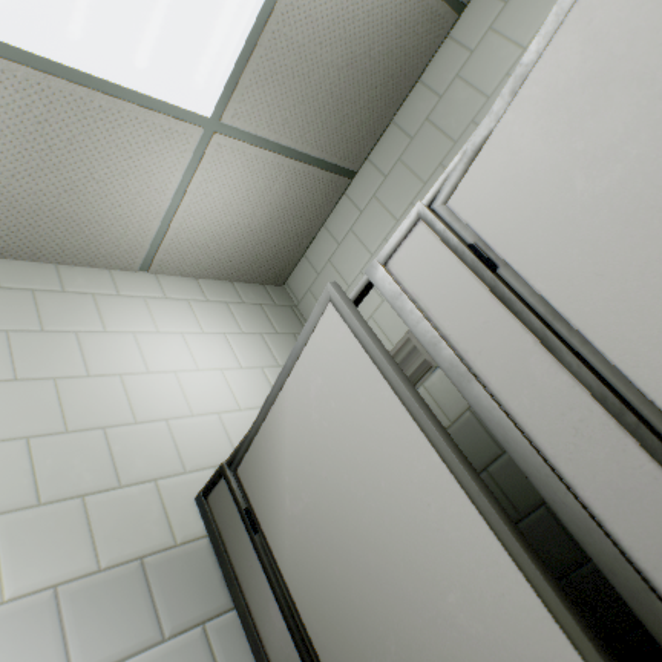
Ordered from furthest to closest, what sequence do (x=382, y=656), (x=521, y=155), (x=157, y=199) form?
(x=157, y=199) > (x=382, y=656) > (x=521, y=155)

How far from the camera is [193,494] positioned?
188cm

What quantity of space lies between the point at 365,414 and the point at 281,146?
1796 millimetres

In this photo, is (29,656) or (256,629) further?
(256,629)

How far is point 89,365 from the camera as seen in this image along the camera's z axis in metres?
2.03

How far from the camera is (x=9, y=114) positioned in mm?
1747

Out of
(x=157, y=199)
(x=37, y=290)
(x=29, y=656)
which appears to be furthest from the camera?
(x=157, y=199)

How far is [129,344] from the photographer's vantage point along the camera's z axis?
222 centimetres

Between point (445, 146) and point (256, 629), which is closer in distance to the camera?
point (256, 629)

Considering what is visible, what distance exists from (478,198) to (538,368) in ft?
1.24

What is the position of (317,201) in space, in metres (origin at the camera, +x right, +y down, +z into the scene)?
(-0.08, -0.78, 2.88)

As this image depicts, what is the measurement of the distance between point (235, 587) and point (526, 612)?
3.45 ft

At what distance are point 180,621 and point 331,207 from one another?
2.23 m

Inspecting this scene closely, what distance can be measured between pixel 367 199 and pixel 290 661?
7.29 ft

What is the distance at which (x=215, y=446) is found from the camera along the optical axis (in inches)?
82.1

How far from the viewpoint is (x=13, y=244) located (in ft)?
7.01

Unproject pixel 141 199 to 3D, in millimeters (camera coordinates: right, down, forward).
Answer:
(-897, -627, 2286)

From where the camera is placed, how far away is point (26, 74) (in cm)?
168

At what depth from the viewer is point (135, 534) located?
166 centimetres

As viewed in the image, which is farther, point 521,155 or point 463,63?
point 463,63

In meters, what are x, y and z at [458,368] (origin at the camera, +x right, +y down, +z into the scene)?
(0.28, 0.08, 1.08)

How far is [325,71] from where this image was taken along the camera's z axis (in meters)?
2.25

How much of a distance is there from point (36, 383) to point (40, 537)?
0.58 meters
